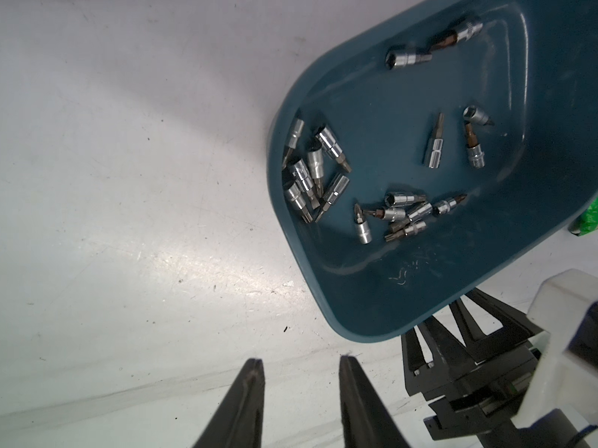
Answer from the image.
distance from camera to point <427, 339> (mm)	216
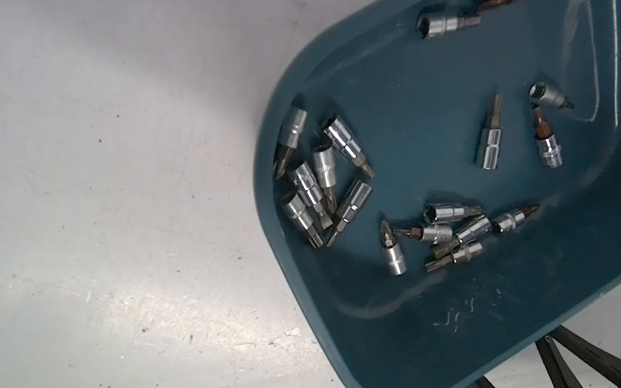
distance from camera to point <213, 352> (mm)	201
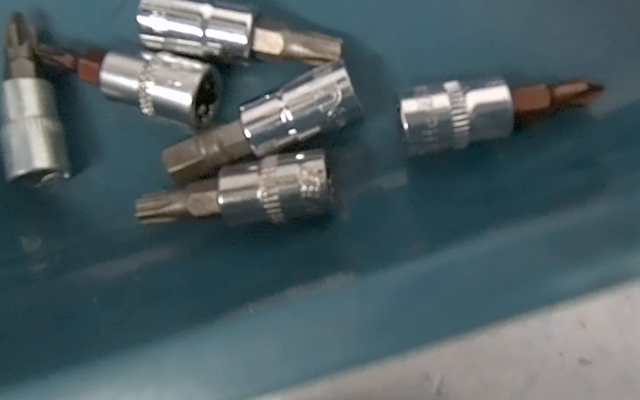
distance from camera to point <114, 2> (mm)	116
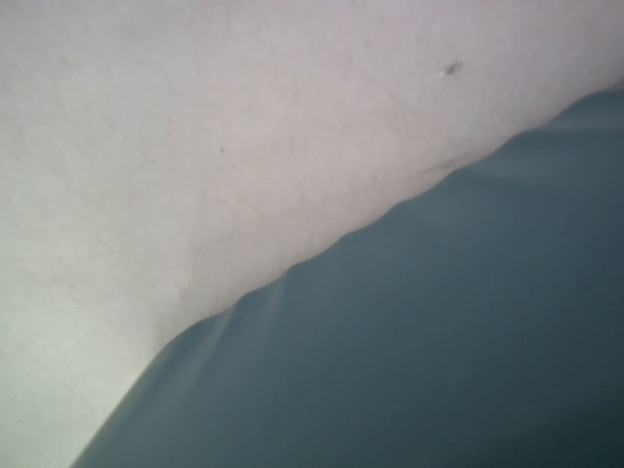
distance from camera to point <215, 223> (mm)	73
